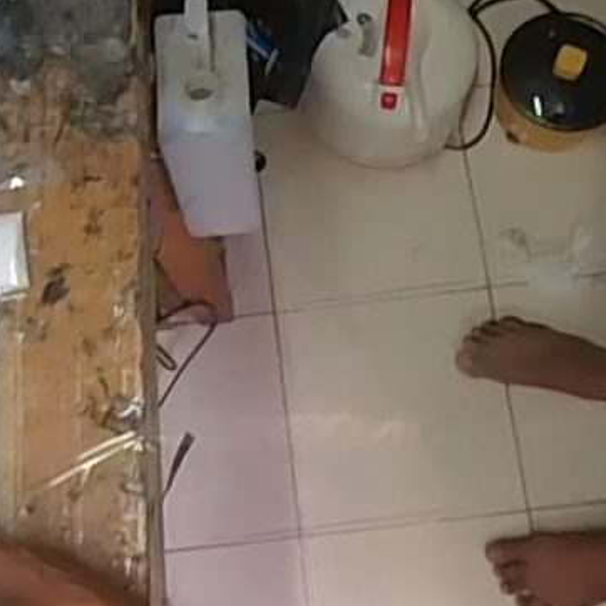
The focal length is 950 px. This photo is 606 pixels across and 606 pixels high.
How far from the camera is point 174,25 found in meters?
0.602

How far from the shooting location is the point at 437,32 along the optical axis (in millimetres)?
1174

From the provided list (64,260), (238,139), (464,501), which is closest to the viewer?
(64,260)

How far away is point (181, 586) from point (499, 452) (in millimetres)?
447

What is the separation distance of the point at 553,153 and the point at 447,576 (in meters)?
0.583

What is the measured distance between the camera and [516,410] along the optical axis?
1.294 m

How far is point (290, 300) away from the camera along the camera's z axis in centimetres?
130.3

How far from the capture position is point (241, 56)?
1.940 ft

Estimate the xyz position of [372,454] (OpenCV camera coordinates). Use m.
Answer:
(0.091, 0.199, 1.282)

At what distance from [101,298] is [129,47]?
0.496 feet

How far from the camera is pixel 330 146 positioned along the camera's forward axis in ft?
4.219

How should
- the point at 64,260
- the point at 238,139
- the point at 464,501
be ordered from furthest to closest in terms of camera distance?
the point at 464,501, the point at 238,139, the point at 64,260

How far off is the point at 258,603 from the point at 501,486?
1.138 ft

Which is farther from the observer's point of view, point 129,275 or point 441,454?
point 441,454

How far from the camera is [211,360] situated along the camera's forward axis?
1285 millimetres

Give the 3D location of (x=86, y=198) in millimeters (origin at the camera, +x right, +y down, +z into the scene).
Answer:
(-122, -59, 525)

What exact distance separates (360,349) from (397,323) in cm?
6.1

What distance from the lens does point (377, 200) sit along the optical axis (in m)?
1.306

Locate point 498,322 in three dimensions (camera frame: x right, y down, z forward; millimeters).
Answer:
(260, 24, 1290)

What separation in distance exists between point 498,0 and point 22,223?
3.461 feet

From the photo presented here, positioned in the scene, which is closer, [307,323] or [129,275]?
[129,275]

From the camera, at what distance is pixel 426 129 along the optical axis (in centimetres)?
117.4

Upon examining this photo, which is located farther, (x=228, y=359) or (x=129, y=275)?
(x=228, y=359)
